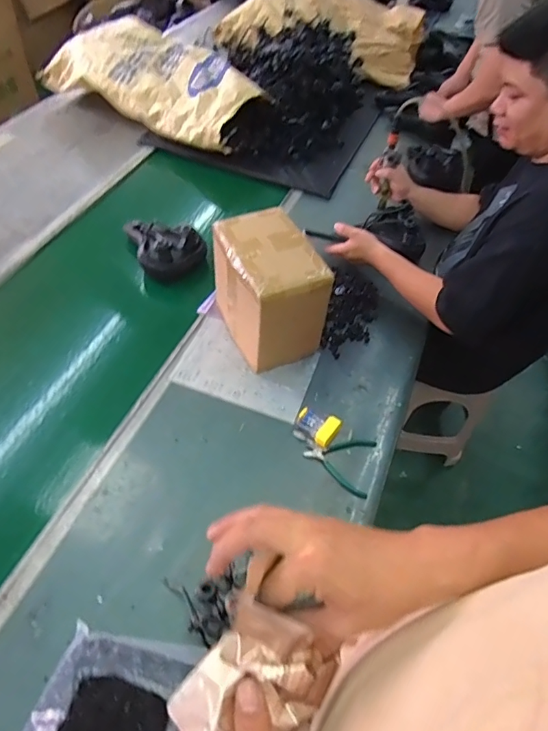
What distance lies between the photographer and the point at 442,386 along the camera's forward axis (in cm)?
134.0

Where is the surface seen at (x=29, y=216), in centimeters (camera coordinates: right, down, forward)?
(-68.0, -41.5, 129.8)

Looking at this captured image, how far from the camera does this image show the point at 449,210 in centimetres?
138.2

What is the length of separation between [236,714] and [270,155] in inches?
61.05

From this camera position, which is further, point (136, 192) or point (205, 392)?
point (136, 192)

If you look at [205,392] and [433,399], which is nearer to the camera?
[205,392]

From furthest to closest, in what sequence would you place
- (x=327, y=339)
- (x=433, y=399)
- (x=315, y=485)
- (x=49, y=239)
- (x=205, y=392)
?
(x=433, y=399) > (x=49, y=239) > (x=327, y=339) > (x=205, y=392) > (x=315, y=485)

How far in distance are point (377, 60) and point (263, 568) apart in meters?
2.193

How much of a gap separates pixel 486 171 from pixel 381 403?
47.01 inches

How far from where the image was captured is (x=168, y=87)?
5.180 ft

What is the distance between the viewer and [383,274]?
117.6 cm

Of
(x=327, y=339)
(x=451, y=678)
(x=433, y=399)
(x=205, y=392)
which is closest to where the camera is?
(x=451, y=678)

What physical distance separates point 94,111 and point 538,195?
149.7 cm

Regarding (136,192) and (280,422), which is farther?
(136,192)

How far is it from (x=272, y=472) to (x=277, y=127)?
120.0 centimetres

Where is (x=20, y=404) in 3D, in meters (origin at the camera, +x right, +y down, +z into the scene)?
(-0.531, 0.081, 0.978)

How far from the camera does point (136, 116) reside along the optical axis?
5.129 feet

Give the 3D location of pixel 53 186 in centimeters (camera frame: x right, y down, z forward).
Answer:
(-64.5, -52.3, 136.5)

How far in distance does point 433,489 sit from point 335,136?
4.221 feet

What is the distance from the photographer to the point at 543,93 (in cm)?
90.4

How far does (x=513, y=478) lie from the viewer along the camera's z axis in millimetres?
1626

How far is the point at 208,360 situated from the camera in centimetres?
105.6

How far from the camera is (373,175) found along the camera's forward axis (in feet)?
4.426
